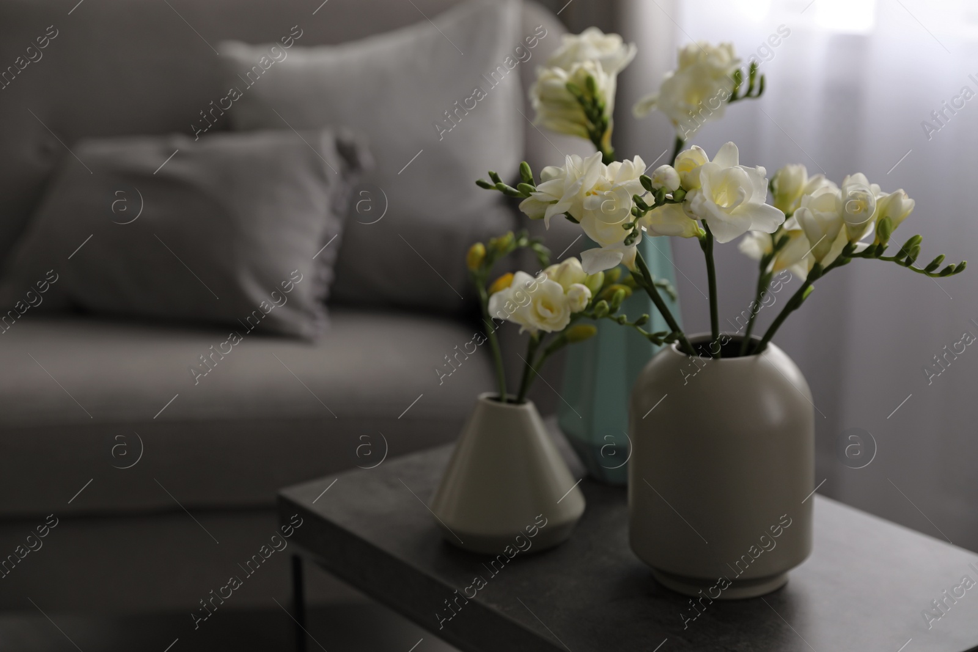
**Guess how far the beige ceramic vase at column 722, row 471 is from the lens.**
around 83.1 cm

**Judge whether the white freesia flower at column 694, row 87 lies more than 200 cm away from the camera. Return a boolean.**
false

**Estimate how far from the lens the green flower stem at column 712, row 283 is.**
around 84.6 cm

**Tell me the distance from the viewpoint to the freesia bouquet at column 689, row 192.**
around 76.5 cm

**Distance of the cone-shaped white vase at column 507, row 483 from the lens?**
around 91.5 cm

